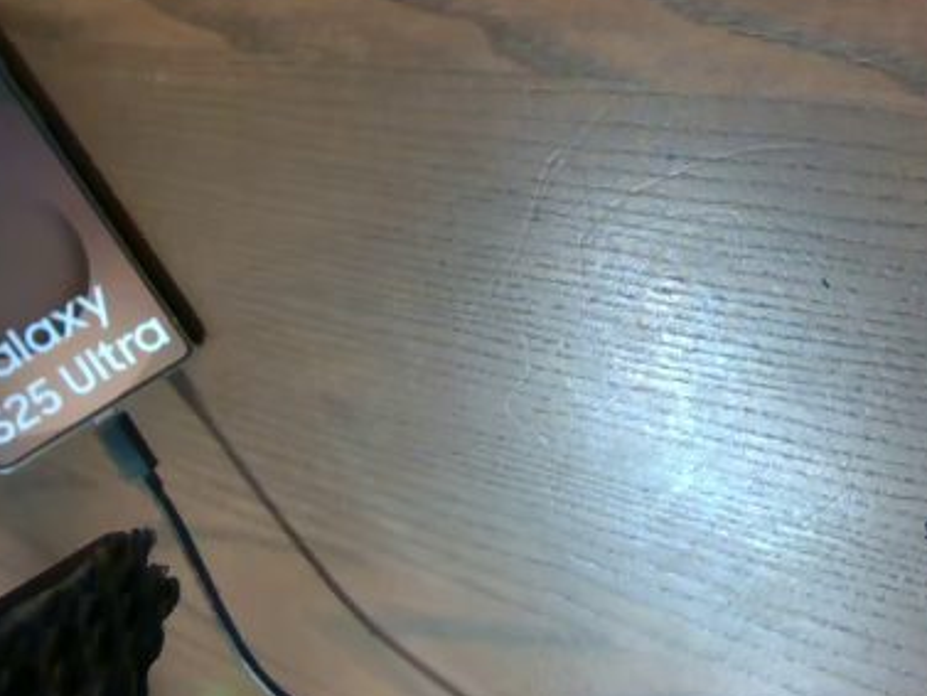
From the lens, the phone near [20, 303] is about 271mm away.
The sideways correction needed to align the end effector with the phone is 173mm to the left.
